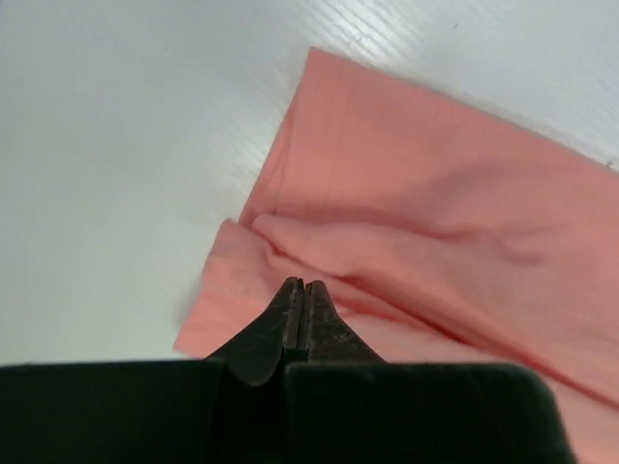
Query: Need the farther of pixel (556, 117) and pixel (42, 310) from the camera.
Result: pixel (42, 310)
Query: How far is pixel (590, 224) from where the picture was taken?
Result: 0.194 metres
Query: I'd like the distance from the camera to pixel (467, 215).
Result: 0.204 metres
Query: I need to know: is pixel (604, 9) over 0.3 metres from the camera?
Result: no
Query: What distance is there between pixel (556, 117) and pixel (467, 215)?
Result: 0.057 metres
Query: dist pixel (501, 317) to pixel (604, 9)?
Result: 0.142 metres
